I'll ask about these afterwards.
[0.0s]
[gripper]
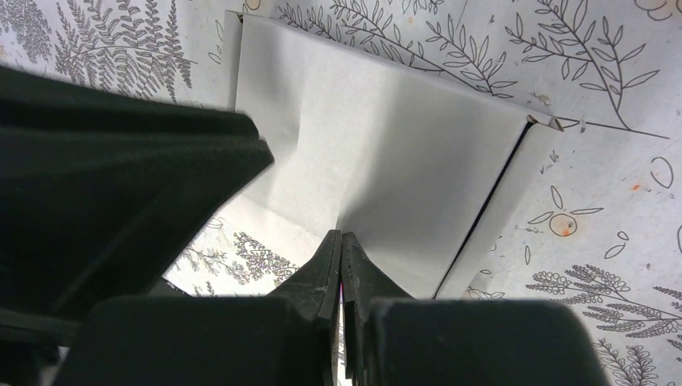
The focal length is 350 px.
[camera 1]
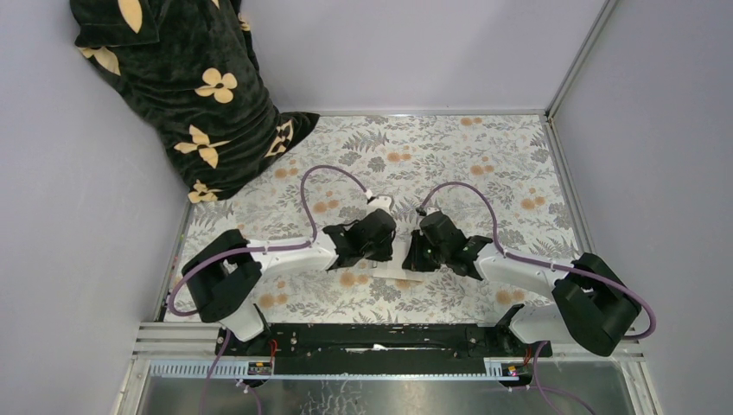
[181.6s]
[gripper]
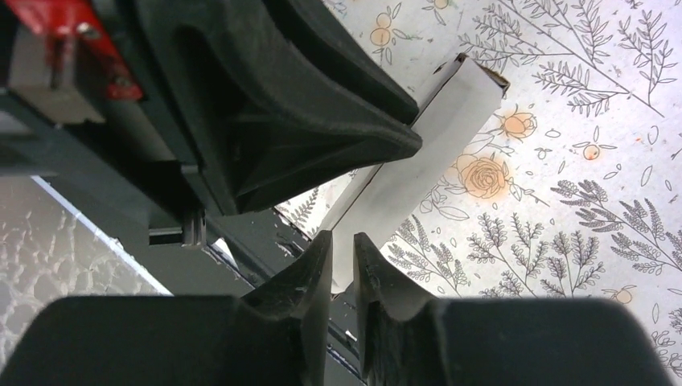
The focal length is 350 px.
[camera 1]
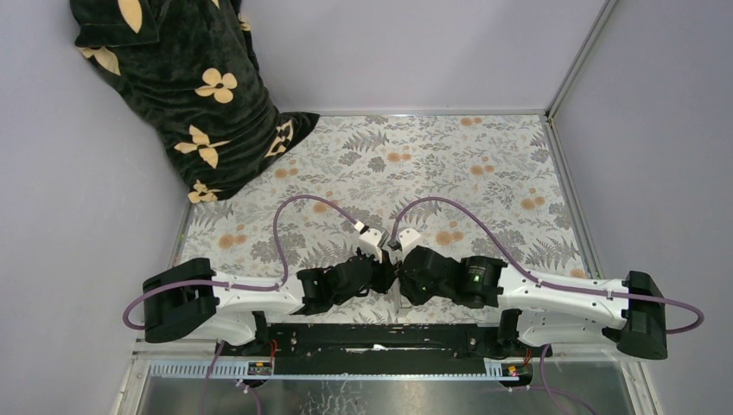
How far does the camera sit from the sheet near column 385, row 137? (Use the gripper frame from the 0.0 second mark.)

The sheet near column 385, row 137 appears at a camera distance of 0.128 metres.

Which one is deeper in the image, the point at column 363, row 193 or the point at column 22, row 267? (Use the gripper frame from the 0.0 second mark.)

When the point at column 22, row 267 and the point at column 363, row 193 are compared by camera distance, the farther is the point at column 363, row 193.

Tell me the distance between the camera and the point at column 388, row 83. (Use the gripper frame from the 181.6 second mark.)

Relative to the camera, the point at column 388, row 83 sits at a depth of 0.129 metres.

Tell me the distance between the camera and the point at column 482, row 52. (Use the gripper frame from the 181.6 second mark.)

The point at column 482, row 52 is at a depth of 0.217 metres.

